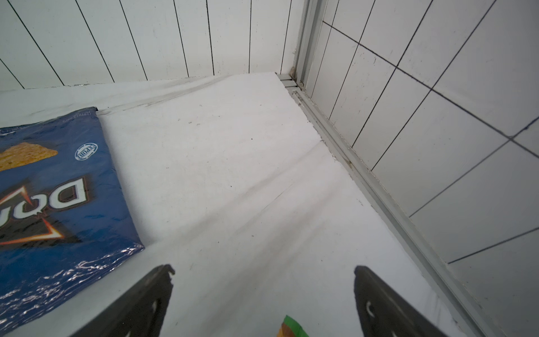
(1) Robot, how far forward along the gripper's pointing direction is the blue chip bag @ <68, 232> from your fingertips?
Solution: Roughly 50 mm.
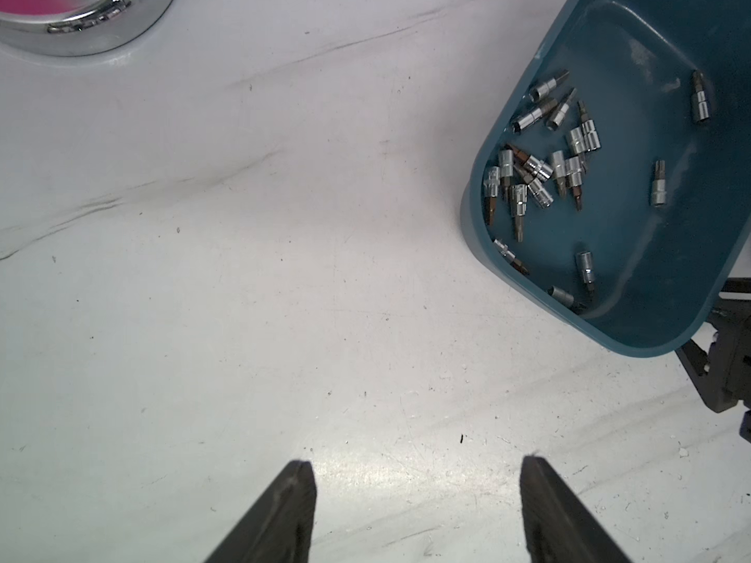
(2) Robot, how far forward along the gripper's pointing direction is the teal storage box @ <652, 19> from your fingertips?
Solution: Roughly 262 mm.
